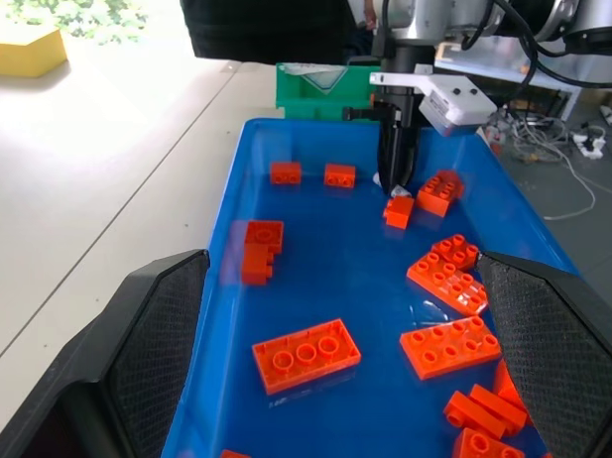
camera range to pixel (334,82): 19.7in
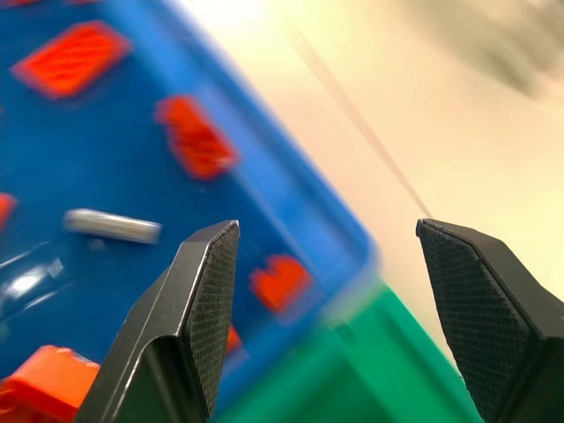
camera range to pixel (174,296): 2.5in
